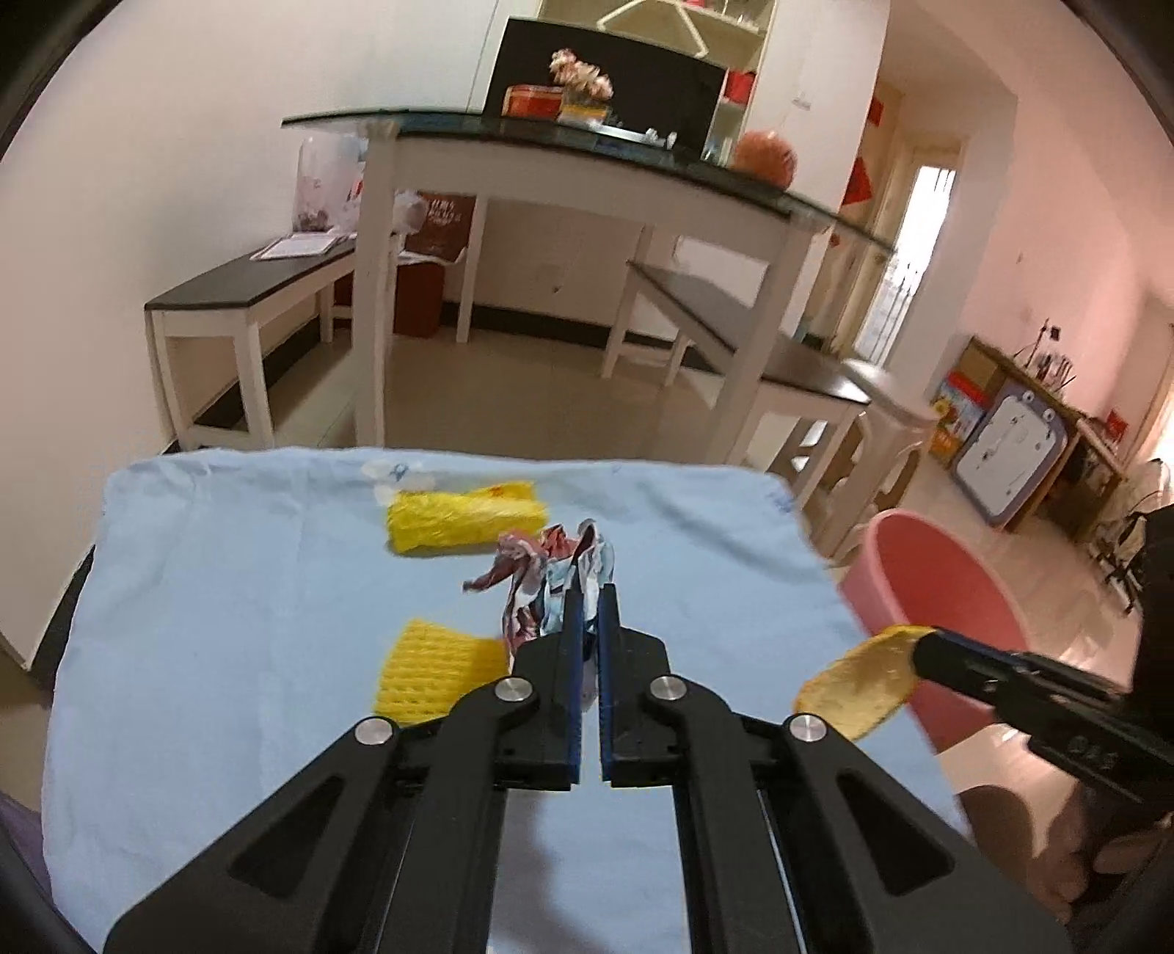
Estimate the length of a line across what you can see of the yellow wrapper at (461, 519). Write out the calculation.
True size ~ 9.4 cm
Edges: (386, 525), (547, 513)
Size in pixels = sqrt((547 - 386)**2 + (525 - 513)**2) = 161 px
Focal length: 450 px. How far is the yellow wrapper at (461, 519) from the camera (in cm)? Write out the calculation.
Distance from the camera = focal length * true size / size in pixels = 450 * 9.4 / 161 = 26.3 cm
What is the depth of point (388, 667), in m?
0.178
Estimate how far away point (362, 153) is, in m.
1.104
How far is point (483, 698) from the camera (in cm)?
7.5
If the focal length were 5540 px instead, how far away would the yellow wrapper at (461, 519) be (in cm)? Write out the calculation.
Distance from the camera = focal length * true size / size in pixels = 5540 * 9.4 / 161 = 323.5 cm
